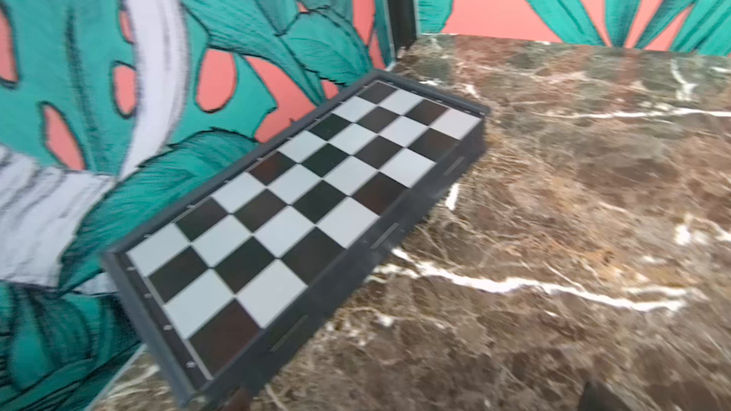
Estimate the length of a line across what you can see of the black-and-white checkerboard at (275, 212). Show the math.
Physical size ~ 22.1 cm
Endpoints: (165, 317), (407, 90)
Apparent size = sqrt((407 - 165)**2 + (317 - 90)**2) = 332 px
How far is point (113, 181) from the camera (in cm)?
21.3
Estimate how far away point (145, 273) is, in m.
0.19
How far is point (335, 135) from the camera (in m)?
0.26
